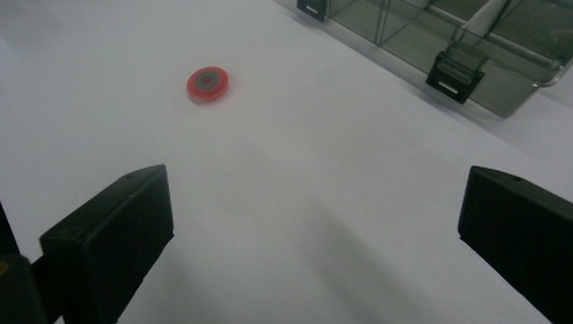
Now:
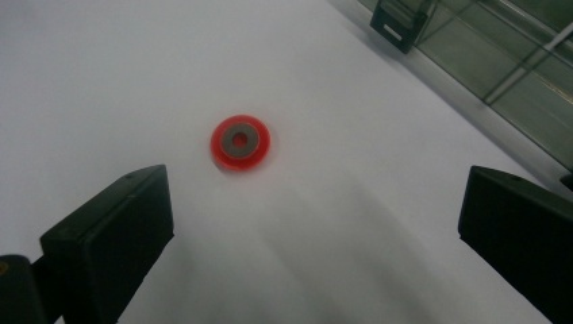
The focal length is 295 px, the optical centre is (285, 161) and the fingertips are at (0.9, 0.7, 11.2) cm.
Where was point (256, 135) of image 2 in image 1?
[218, 76]
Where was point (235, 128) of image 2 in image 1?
[204, 74]
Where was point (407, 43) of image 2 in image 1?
[321, 15]
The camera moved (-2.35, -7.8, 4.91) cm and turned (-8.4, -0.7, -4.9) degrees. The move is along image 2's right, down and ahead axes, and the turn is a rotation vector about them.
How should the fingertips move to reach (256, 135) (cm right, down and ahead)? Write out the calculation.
Match in image 1: (218, 76)
Lens distortion: small
With the camera's turn undone = (218, 76) rotated by (8.4, 0.7, 4.9) degrees = (228, 21)
Shift in y = 21 − 135 = -114 px
Pixels from centre = 21 − 161 = -140 px
Depth = (focal length × move down − pixels from centre × move ahead) ÷ shift = (295 × (-7.8) − (-140) × 4.91) ÷ (-114) = (-2301 − (-687.4)) ÷ (-114) = -1613.6 ÷ (-114) = 14.2 cm
Right of the camera = (x − centre x) × depth ÷ focal length = (256 − 285) × 14.2 ÷ 295 = -1.4 cm
Down from the camera = (y − centre y) × depth ÷ focal length = (135 − 161) × 14.2 ÷ 295 = -1.3 cm
From the fingertips = (right, down, depth) − fingertips = (-1.4, -1.3, 14.2) − (0.9, 0.7, 11.2) = (-2.3, -2.0, 3.0) cm
Between the fingers? no
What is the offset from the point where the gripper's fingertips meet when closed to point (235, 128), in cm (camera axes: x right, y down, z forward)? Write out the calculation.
Match in image 1: (204, 74)
Lens distortion: small
With the camera's turn undone = (204, 74) rotated by (8.4, 0.7, 4.9) degrees = (213, 18)
Shift in y = 18 − 128 = -110 px
Pixels from centre = 18 − 161 = -143 px
Depth = (focal length × move down − pixels from centre × move ahead) ÷ shift = (295 × (-7.8) − (-143) × 4.91) ÷ (-110) = (-2301 − (-702.13)) ÷ (-110) = -1598.87 ÷ (-110) = 14.5 cm
Right of the camera = (x − centre x) × depth ÷ focal length = (235 − 285) × 14.5 ÷ 295 = -2.5 cm
Down from the camera = (y − centre y) × depth ÷ focal length = (128 − 161) × 14.5 ÷ 295 = -1.6 cm
From the fingertips = (right, down, depth) − fingertips = (-2.5, -1.6, 14.5) − (0.9, 0.7, 11.2) = (-3.4, -2.3, 3.3) cm
Between the fingers? no
